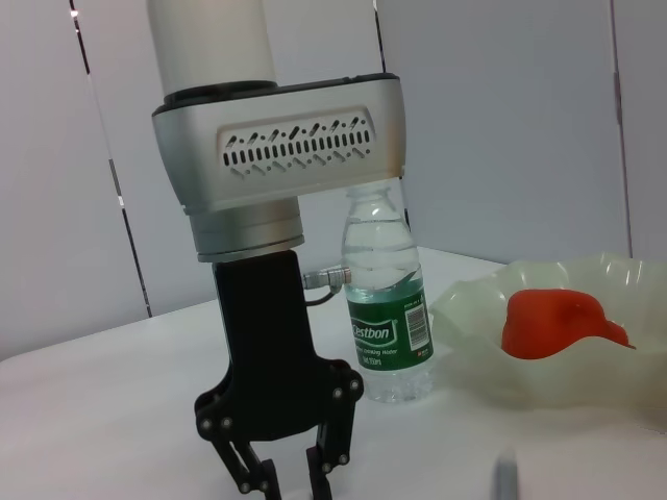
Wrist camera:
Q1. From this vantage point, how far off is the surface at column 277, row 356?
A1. 310 millimetres.

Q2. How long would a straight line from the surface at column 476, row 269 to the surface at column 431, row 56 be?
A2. 286 millimetres.

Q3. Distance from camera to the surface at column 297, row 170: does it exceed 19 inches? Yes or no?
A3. No.

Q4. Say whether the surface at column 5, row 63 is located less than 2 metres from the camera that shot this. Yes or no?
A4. Yes.

